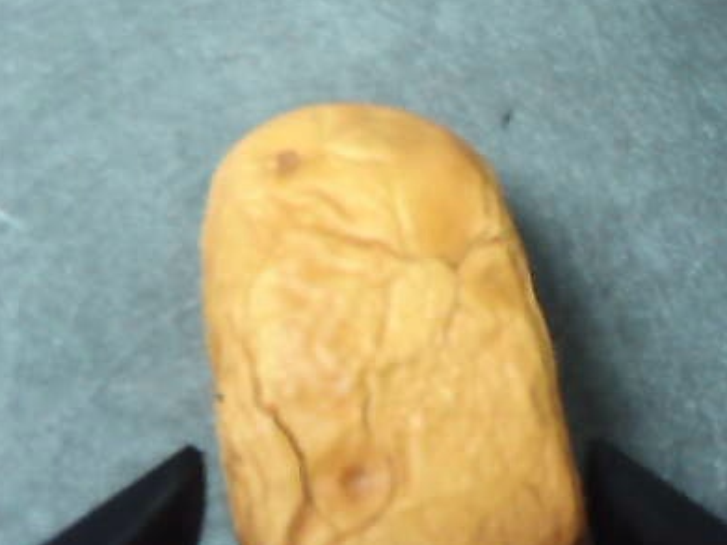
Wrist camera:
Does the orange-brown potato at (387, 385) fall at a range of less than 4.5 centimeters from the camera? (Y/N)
N
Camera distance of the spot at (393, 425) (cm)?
Estimated at 10.0 centimeters.
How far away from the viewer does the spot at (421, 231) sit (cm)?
Approximately 10.7 centimeters.
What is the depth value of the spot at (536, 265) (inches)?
Close to 6.0 inches.
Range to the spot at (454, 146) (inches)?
Approximately 4.7 inches.
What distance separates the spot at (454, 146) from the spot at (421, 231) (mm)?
That's roughly 18 millimeters.
